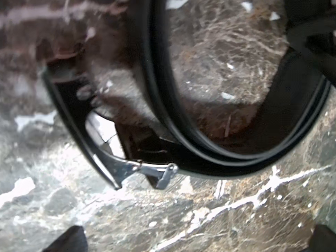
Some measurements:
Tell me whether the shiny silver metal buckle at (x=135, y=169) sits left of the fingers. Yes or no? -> yes
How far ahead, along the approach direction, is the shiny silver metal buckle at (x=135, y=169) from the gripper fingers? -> That'd be 2.5 cm.
